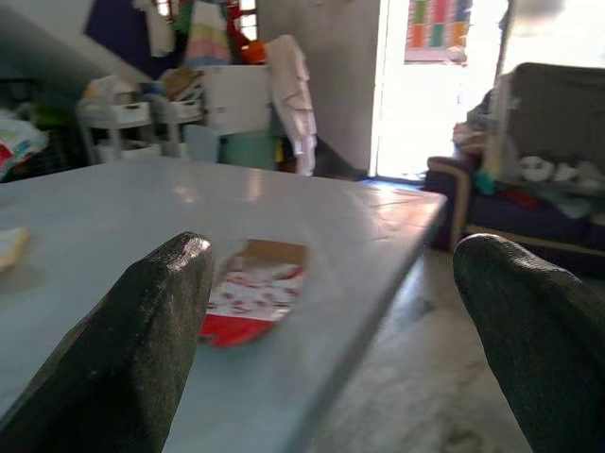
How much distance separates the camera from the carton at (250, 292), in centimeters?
About 36.2 centimeters.

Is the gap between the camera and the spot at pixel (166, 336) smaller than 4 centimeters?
No.

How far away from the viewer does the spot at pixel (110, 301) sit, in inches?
About 2.6 inches.

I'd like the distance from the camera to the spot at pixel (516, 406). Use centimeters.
About 7.5 centimeters.

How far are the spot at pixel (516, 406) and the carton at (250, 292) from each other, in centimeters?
About 30.3 centimeters.

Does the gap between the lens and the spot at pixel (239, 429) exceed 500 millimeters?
No.

